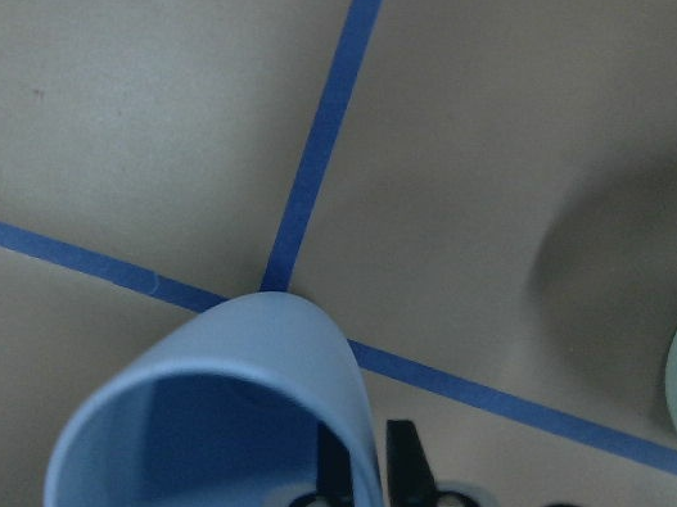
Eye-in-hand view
The image puts the spot at pixel (132,191) at a depth of 8.8 inches.
The spot at pixel (343,98) is at a depth of 8.3 inches.
Ranking the spot at pixel (518,94) and the spot at pixel (70,393) by depth, the farther comes out as the spot at pixel (70,393).
Of the spot at pixel (248,317) and the spot at pixel (606,263), the camera is closer to the spot at pixel (248,317).
